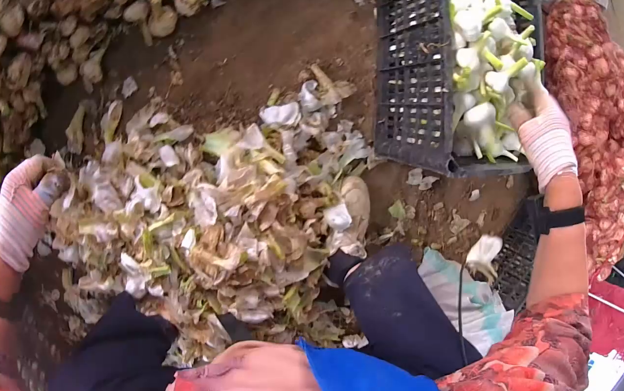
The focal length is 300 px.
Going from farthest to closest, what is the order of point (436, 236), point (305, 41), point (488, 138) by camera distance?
point (436, 236)
point (305, 41)
point (488, 138)

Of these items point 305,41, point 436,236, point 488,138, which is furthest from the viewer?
point 436,236

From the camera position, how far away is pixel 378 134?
2.021 feet

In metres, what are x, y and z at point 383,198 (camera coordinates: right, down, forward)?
(0.167, 0.007, 0.691)

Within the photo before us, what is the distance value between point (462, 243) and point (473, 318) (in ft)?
0.866

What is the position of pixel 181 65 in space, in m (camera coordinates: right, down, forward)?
(-0.252, -0.237, 0.489)

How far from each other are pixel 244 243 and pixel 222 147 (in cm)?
17.3

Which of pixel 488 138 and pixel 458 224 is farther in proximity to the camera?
pixel 458 224

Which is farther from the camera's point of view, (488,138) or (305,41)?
(305,41)

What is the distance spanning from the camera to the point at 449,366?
0.289 metres

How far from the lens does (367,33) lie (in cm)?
55.9

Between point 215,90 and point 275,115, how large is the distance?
125 mm

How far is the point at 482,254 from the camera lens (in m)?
0.500

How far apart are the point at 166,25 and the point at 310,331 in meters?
0.702

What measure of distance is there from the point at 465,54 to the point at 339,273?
1.495 ft

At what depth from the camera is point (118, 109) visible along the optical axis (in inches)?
17.90

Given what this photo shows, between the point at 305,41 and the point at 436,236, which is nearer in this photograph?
the point at 305,41

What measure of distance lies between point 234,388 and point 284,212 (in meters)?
0.348

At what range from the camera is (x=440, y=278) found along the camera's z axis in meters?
0.746

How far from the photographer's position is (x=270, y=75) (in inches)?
21.14

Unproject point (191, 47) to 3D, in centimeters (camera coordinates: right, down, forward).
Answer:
(-23.1, -26.8, 47.8)

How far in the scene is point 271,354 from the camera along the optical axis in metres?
0.299

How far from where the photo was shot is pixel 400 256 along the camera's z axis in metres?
0.479
